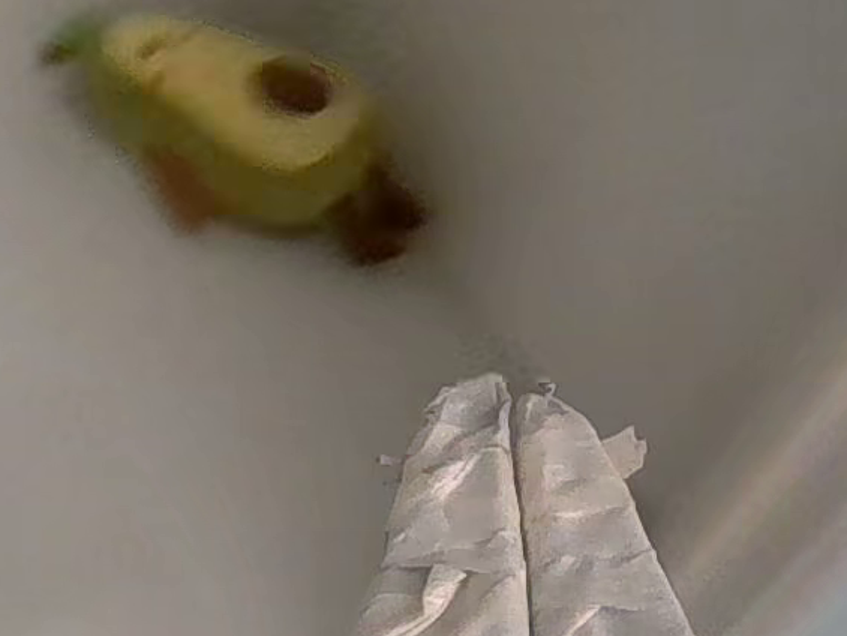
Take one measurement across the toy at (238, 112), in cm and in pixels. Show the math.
Actual size ≈ 13.9 cm
Edges: (212, 219), (256, 41)
Apparent size = √((256 - 212)² + (219 - 41)²) = 183 px
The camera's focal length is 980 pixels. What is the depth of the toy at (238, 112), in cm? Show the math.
Distance from the camera = focal length · actual size / apparent size = 980 · 13.9 / 183 = 74.4 cm
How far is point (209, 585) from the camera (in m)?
0.481
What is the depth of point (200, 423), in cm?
57.2
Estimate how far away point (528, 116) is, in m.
0.708
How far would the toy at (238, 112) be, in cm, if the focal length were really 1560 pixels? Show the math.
Distance from the camera = focal length · actual size / apparent size = 1560 · 13.9 / 183 = 118.5 cm
